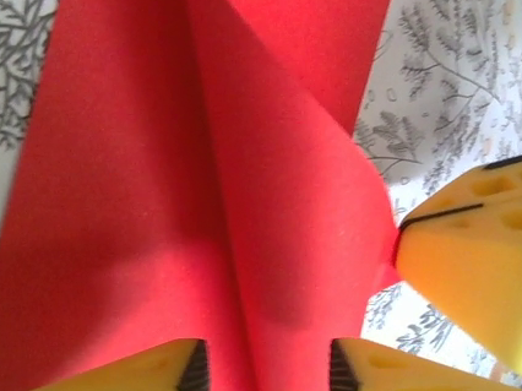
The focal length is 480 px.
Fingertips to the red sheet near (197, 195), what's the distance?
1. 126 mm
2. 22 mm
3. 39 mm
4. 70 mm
3
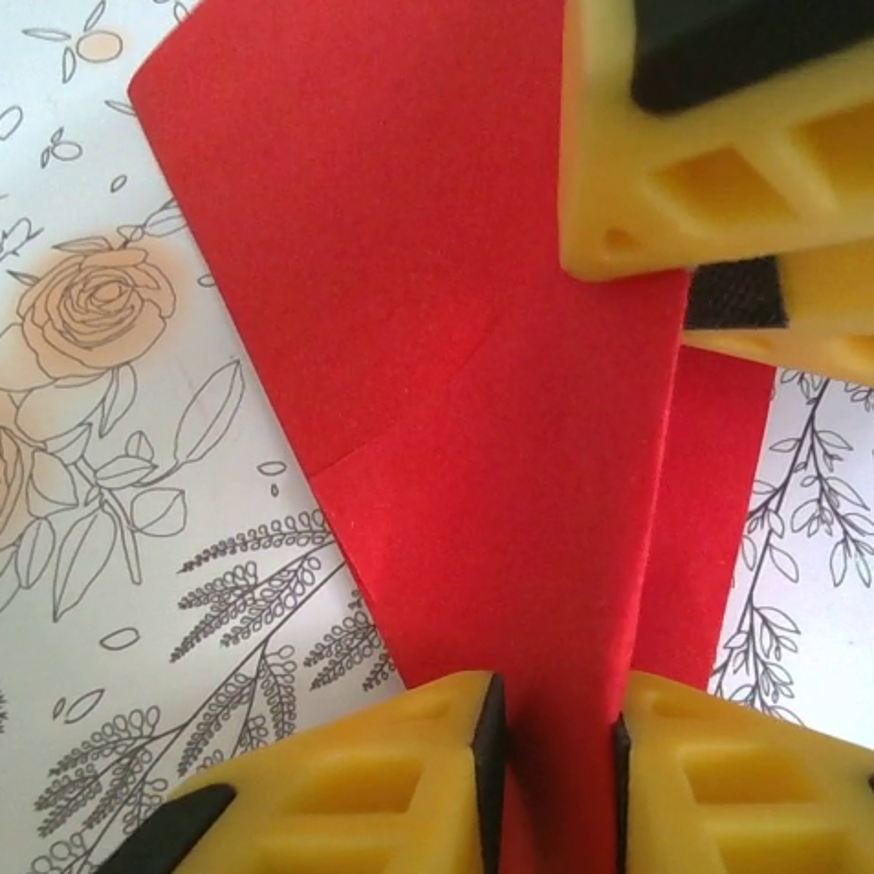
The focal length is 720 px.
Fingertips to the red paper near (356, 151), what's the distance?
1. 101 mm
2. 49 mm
1
